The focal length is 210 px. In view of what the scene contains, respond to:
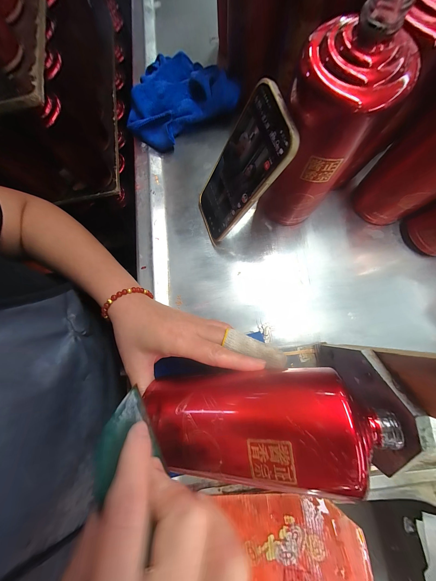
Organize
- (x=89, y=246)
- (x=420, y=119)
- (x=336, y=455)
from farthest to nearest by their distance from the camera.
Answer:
1. (x=89, y=246)
2. (x=420, y=119)
3. (x=336, y=455)

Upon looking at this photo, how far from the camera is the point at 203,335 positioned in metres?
0.20

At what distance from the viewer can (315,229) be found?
30.2 cm

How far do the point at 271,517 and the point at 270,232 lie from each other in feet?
1.12

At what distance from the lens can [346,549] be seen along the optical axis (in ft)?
0.72

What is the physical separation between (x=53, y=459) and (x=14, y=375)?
7.9 centimetres

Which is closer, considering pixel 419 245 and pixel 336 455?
pixel 336 455

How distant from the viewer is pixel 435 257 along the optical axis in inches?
11.22

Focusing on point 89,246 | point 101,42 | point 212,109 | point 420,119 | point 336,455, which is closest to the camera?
point 336,455

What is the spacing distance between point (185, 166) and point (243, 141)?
0.14 meters

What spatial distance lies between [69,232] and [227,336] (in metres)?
0.24

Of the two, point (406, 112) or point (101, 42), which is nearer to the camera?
point (406, 112)

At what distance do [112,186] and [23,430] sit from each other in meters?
0.50

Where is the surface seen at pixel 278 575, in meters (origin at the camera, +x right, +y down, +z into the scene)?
(0.063, 0.298, 0.219)

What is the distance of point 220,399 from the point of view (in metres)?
0.18

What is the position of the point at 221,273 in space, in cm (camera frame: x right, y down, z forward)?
(0.5, -2.4, 29.7)

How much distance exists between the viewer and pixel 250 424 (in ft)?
0.54

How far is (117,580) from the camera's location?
0.275 feet

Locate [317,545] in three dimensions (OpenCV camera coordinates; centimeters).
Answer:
(10.5, 27.1, 22.3)

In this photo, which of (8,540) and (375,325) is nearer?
(8,540)

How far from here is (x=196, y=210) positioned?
31.3 centimetres

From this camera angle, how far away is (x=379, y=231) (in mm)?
297

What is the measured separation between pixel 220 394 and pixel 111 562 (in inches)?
4.20
